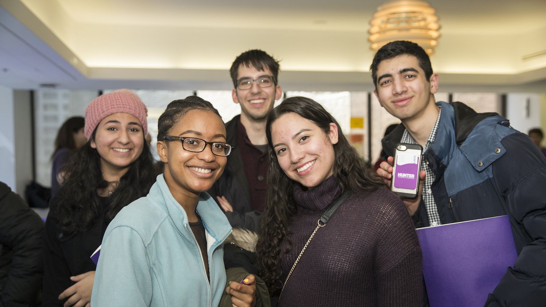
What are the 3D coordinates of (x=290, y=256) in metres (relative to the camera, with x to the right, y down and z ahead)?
(0.07, 0.42, 1.67)

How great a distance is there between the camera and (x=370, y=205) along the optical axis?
153cm

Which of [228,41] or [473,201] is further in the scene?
[228,41]

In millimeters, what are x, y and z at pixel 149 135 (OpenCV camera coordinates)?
(-934, -136, 3146)

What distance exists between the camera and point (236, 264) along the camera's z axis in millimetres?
1731

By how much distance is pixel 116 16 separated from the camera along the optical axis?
6.88m

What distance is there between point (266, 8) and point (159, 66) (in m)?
2.22

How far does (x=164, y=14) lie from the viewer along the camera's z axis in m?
6.82

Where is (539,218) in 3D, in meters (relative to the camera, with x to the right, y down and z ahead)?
(0.97, 0.23, 1.50)

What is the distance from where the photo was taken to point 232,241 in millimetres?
1881

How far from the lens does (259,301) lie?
158 cm

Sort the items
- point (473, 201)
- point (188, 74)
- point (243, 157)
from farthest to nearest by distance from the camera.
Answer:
point (188, 74) → point (243, 157) → point (473, 201)

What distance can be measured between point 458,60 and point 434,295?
7.62 meters

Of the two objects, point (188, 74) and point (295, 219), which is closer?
point (295, 219)

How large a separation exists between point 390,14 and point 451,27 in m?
4.79

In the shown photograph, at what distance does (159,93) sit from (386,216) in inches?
333

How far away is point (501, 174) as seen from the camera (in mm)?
1623

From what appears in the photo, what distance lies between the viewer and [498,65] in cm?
836

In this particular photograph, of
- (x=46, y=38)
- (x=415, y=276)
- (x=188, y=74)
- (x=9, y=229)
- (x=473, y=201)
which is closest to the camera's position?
(x=415, y=276)

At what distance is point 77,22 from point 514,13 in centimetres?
736

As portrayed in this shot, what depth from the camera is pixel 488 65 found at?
8344 mm

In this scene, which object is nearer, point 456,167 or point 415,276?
point 415,276

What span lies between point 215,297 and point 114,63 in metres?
6.63
